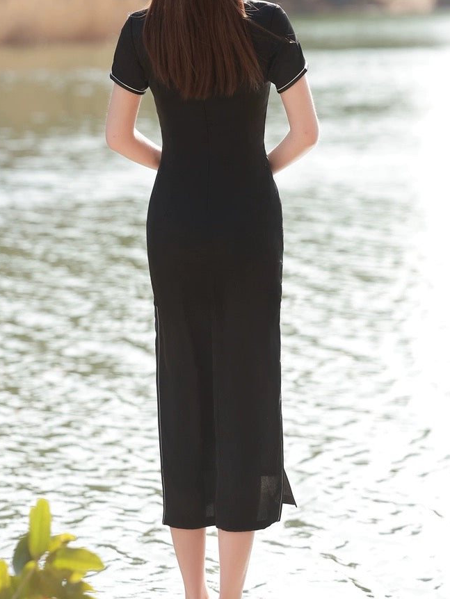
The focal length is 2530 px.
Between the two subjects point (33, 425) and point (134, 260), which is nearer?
point (33, 425)

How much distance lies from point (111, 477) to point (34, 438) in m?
0.73

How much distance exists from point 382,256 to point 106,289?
75.7 inches

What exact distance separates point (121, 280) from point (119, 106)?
725 cm

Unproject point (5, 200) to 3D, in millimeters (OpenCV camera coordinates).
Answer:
(-1438, -648, 16564)

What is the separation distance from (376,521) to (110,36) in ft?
119

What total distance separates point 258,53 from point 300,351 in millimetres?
5167

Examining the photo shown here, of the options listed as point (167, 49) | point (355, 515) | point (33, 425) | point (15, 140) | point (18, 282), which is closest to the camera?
point (167, 49)

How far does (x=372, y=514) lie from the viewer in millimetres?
6848

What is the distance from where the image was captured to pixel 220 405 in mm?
4965

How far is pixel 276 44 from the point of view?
4.81 metres

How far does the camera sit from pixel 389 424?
828 centimetres

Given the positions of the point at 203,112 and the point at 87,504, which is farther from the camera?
the point at 87,504

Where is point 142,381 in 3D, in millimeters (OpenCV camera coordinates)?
(-303, 302, 9278)

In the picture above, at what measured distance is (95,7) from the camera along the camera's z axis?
4089cm

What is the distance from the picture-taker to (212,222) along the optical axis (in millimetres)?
4830

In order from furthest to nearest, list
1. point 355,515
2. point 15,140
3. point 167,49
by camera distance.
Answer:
point 15,140
point 355,515
point 167,49

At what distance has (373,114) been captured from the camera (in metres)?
25.7

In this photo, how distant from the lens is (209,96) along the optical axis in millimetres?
4838

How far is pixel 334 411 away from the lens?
28.0 feet

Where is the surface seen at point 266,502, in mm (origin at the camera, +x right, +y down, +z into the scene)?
(81, 401, 5019)

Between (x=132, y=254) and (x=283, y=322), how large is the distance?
2.73m

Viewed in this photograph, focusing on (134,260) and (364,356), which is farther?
(134,260)
